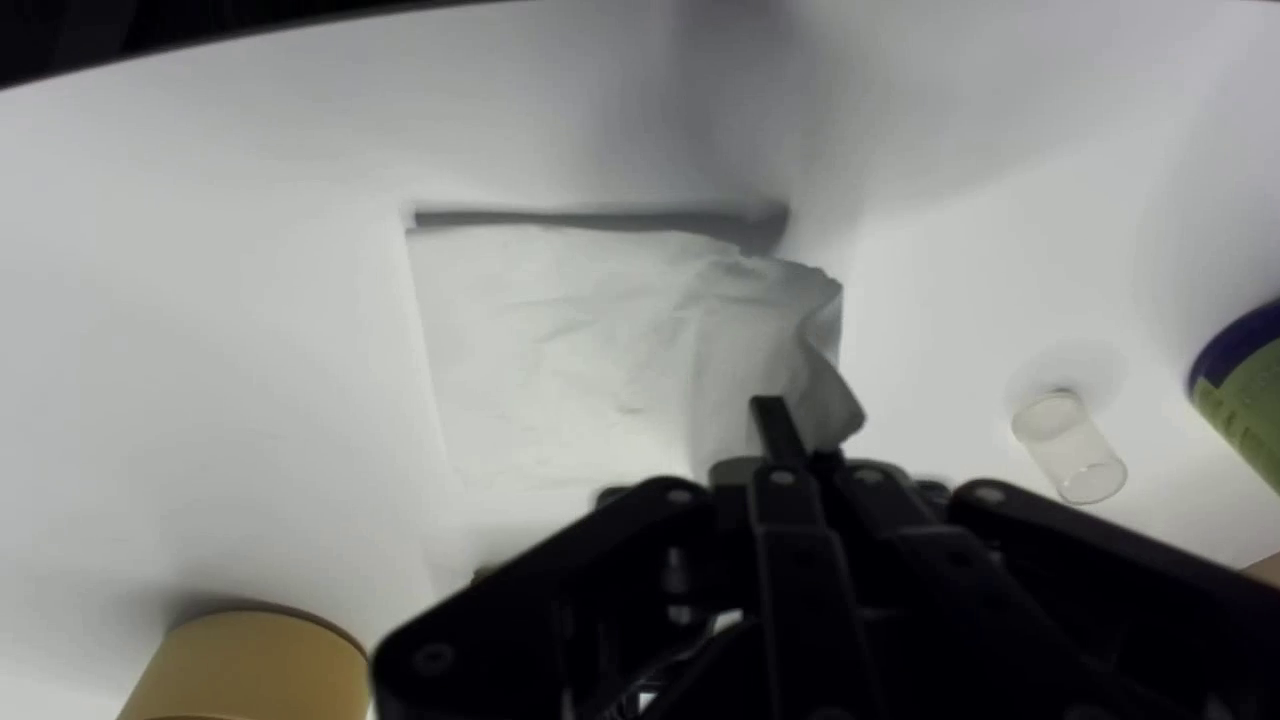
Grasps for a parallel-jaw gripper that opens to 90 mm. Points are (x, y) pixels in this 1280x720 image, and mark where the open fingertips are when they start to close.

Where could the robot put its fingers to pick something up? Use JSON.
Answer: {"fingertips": [[1008, 476], [1128, 412]]}

